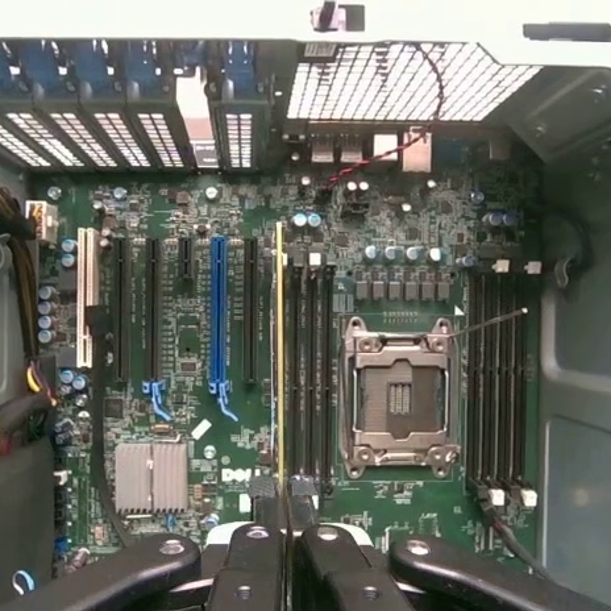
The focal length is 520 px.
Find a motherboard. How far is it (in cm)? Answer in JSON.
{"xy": [361, 289], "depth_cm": 32.5}
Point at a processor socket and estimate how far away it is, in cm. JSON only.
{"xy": [399, 378], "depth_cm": 32.9}
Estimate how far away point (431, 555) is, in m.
0.098
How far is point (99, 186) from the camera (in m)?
0.330
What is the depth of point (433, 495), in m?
0.333
